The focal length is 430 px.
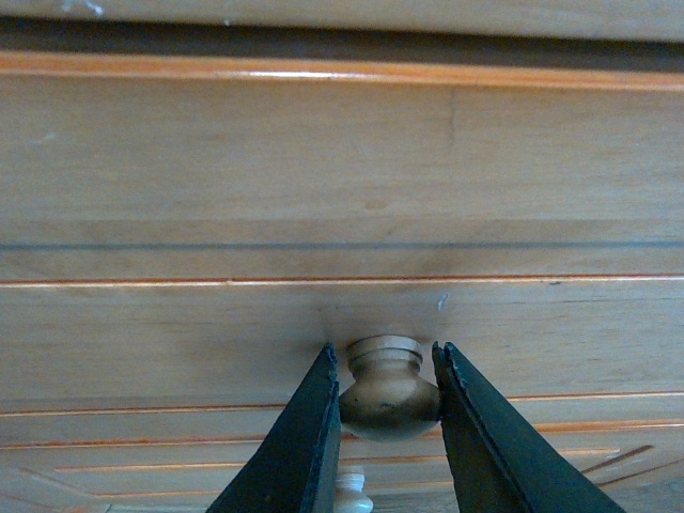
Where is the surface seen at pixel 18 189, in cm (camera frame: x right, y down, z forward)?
(-4.5, -1.0, 5.8)

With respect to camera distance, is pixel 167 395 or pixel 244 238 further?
pixel 167 395

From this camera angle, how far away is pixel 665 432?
183 millimetres

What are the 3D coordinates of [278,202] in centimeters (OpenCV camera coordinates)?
(-0.9, -0.9, 6.2)

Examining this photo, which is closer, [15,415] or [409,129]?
[409,129]

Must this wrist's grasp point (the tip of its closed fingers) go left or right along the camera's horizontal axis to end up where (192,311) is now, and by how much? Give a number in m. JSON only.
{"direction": "left", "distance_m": 0.037}

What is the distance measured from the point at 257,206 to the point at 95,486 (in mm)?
237

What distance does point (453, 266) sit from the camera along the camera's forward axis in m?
0.077

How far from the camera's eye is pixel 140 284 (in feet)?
0.250

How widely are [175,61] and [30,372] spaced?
0.093m

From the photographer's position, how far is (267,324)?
0.292ft

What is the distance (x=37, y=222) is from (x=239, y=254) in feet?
0.098

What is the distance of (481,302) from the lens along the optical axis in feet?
0.286

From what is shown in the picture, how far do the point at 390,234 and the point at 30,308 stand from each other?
6.9cm

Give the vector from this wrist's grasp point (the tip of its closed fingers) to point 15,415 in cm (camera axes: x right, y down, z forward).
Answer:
(-10.7, 2.4, 2.8)

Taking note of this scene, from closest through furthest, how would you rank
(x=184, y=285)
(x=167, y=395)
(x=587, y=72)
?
(x=587, y=72) → (x=184, y=285) → (x=167, y=395)

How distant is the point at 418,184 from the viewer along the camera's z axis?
0.198 feet

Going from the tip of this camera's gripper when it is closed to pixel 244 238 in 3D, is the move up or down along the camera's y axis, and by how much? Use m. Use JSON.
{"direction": "up", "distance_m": 0.026}

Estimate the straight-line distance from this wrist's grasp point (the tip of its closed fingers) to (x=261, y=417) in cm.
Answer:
6.0

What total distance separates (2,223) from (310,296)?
50mm

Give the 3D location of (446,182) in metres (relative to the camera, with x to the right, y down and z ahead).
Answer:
(0.015, -0.011, 0.060)

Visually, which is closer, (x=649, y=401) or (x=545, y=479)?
(x=545, y=479)

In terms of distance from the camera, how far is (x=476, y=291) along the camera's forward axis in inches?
3.29

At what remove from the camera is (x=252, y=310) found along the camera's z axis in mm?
85

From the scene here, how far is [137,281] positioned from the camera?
7.6 cm

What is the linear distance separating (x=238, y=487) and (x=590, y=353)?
0.306ft

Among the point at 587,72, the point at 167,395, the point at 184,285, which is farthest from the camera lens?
the point at 167,395
